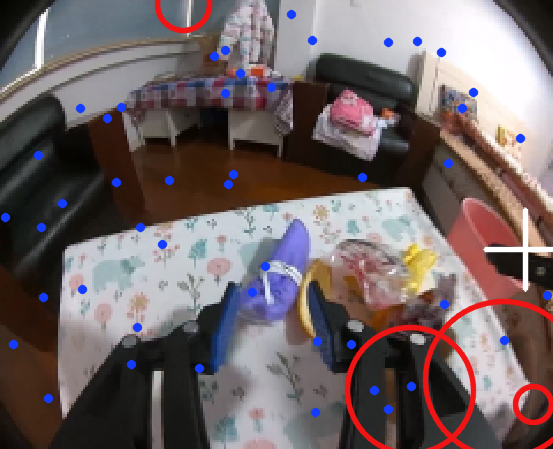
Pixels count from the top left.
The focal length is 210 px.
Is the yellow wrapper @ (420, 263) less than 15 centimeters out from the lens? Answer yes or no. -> No
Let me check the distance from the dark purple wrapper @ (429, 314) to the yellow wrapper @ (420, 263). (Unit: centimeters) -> Around 9.0 centimeters
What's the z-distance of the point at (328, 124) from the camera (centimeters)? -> Around 104.2 centimeters
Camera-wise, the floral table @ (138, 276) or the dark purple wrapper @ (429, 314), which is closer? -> The dark purple wrapper
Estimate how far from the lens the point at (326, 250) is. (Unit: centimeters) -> Around 22.5 centimeters
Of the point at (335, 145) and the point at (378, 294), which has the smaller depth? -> The point at (378, 294)
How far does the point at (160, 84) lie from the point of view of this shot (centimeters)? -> Around 116.2 centimeters
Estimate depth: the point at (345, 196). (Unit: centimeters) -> Around 27.5 centimeters
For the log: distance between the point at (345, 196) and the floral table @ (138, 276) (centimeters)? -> Around 26.8 centimeters
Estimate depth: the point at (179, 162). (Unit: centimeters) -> Around 131.2 centimeters
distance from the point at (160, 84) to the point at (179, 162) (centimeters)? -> Around 72.0 centimeters
